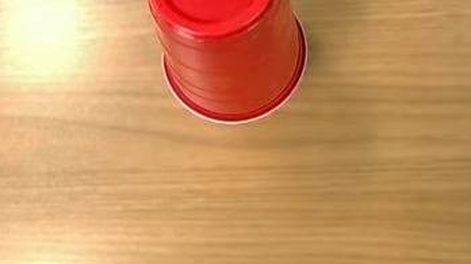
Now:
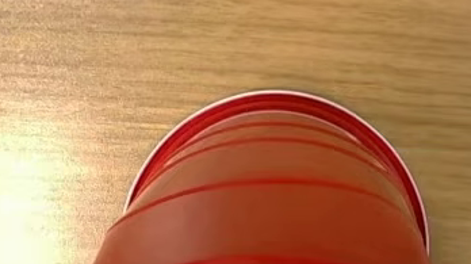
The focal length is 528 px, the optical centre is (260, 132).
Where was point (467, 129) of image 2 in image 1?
out of view
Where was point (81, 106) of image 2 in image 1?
[139, 4]
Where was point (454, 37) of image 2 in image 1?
out of view
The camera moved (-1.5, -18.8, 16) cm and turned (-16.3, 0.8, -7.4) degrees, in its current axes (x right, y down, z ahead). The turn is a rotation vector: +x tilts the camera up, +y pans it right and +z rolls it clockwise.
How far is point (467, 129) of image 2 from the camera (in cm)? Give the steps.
Match in image 1: out of view, so can't triangulate
Depth ≈ 15.9 cm
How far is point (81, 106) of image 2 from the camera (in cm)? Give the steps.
Match in image 1: (139, 4)
Lens distortion: small
Corrected for the turn = (139, 4) rotated by (16.3, -0.8, 7.4) degrees = (146, -190)
Parallax in y = -190 - 106 = -296 px
Pixels from centre = -190 - 132 = -322 px
Depth = (focal length · move down - pixels from centre · move ahead) / parallax = (528 · (-18.8) - (-322) · 16) / (-296) = (-9926.4 - (-5152)) / (-296) = -4774.4 / (-296) = 16.1 cm
